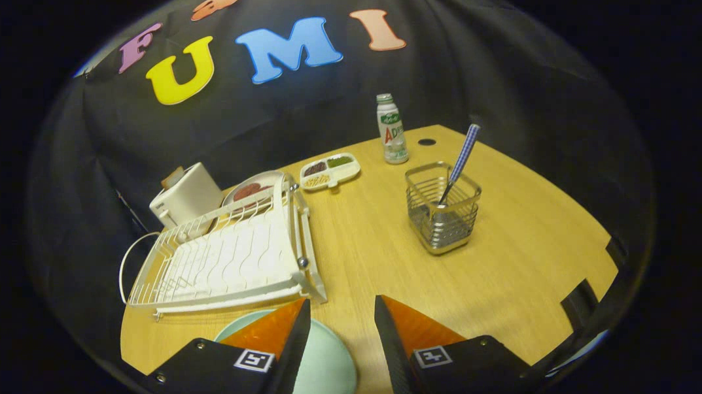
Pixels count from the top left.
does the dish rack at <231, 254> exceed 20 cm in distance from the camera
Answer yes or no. yes
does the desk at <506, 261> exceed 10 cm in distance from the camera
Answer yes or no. yes
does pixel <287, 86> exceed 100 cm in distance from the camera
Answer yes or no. no
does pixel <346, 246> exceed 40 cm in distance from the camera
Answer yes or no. no
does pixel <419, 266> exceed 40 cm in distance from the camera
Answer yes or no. no
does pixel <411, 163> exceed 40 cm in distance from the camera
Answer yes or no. yes
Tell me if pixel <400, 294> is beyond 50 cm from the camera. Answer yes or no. no
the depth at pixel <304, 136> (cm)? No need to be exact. 78
